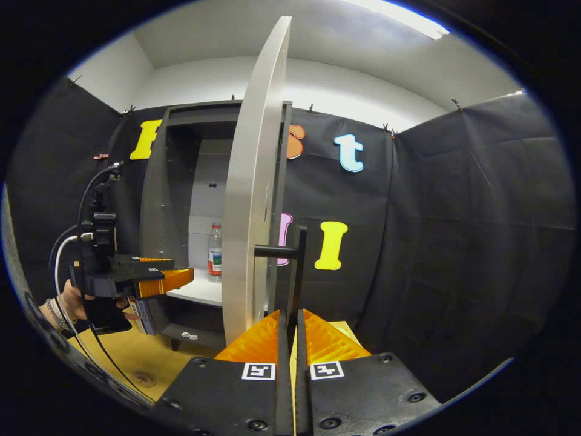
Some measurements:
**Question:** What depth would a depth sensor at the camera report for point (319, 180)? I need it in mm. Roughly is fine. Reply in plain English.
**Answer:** Depth: 982 mm.

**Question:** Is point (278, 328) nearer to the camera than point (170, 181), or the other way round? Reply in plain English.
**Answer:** Point (278, 328), by the look of it.

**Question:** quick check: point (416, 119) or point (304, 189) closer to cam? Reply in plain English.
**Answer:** Point (304, 189), I think.

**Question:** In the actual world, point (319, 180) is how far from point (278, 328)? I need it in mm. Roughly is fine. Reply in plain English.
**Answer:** I get 943 mm.

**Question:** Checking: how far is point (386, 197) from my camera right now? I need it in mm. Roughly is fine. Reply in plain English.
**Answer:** Looks like 1031 mm.

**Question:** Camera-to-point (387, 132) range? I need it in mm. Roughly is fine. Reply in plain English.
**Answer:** It's 1063 mm away.

